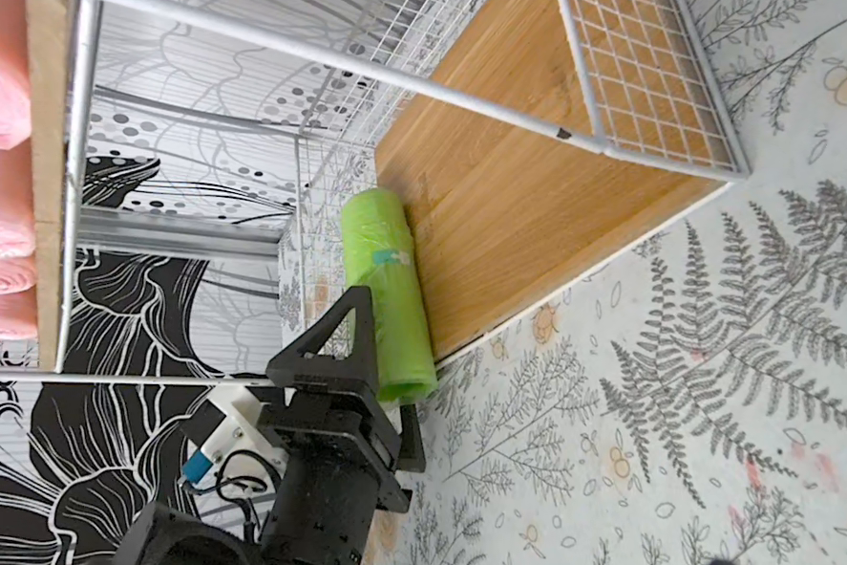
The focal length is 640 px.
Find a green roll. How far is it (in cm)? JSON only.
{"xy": [374, 230], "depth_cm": 45.9}
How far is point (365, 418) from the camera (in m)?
0.372
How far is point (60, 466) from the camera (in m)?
0.660
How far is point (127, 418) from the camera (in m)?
0.709
